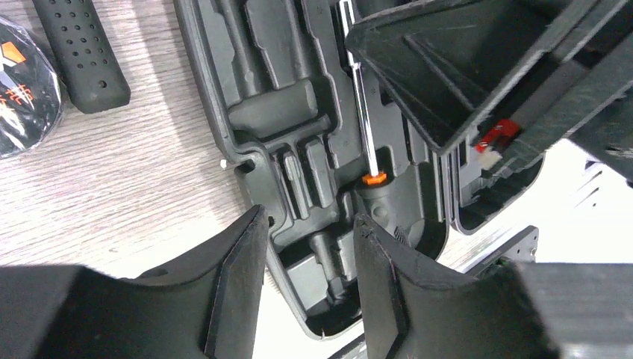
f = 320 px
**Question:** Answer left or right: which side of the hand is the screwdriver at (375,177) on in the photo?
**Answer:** right

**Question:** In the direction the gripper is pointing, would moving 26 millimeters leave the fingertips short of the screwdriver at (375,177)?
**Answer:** yes

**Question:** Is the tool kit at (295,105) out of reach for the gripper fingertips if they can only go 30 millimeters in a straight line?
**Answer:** yes

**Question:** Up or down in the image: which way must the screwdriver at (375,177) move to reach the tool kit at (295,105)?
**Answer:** up

